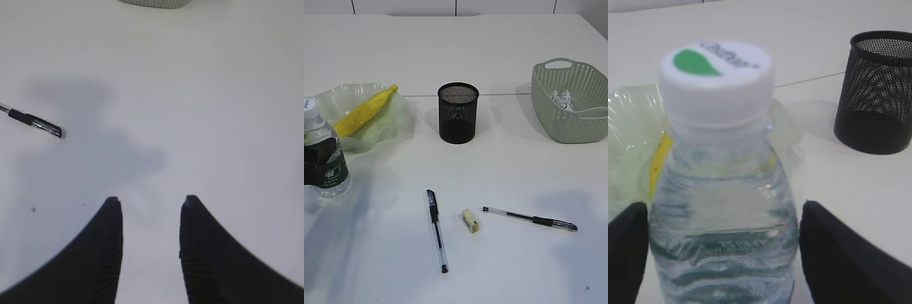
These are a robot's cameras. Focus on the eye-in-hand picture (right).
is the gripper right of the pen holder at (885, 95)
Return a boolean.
False
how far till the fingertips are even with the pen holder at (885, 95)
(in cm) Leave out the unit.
19.0
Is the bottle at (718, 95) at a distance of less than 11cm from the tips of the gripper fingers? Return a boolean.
True
